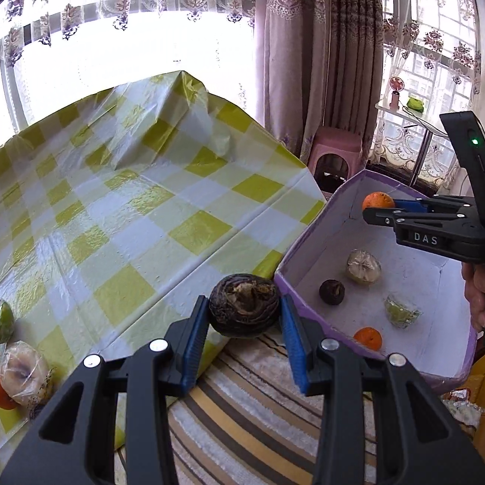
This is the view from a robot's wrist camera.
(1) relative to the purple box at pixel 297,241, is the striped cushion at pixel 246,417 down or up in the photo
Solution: down
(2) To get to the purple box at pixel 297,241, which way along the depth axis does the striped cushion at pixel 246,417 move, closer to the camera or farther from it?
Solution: farther
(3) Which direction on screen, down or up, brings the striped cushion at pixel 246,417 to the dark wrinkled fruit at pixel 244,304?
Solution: up
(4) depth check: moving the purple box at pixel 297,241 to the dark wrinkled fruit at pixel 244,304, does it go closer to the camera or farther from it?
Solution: closer
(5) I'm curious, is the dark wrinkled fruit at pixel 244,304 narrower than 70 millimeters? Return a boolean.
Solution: True
